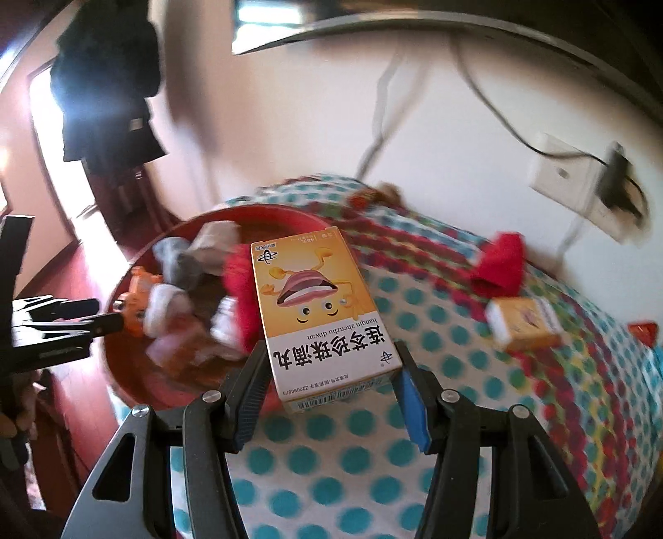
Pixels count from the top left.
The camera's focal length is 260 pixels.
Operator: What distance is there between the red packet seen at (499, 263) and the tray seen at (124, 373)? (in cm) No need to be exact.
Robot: Close to 46 cm.
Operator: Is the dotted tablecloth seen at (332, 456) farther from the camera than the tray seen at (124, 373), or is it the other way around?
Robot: The more distant is the tray.
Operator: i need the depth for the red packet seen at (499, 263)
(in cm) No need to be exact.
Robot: Roughly 26 cm from the viewpoint.
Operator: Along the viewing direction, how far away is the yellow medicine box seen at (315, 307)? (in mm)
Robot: Depth: 107 mm.
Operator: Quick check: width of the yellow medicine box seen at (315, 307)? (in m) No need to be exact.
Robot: 0.05 m wide.
